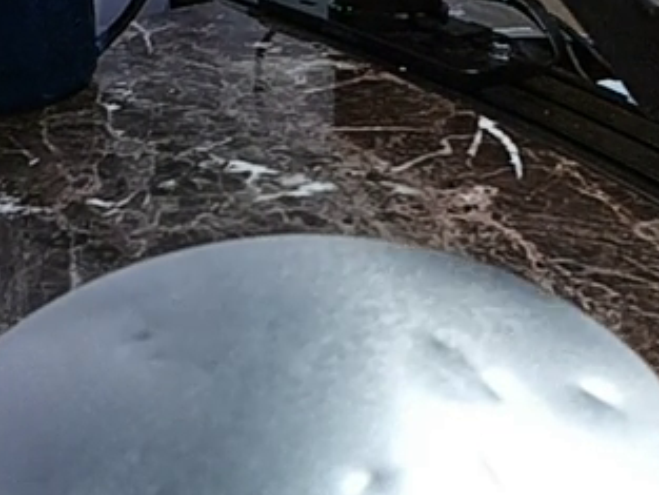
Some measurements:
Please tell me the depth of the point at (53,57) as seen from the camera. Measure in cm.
31.8 centimetres.
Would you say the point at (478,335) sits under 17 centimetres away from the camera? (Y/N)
Y
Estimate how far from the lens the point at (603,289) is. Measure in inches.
Depth: 7.9 inches.
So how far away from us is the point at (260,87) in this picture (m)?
Roughly 0.334 metres.
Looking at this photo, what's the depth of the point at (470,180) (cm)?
I'd estimate 25.5 centimetres.
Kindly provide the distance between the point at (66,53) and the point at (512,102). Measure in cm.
Around 20.9 centimetres.
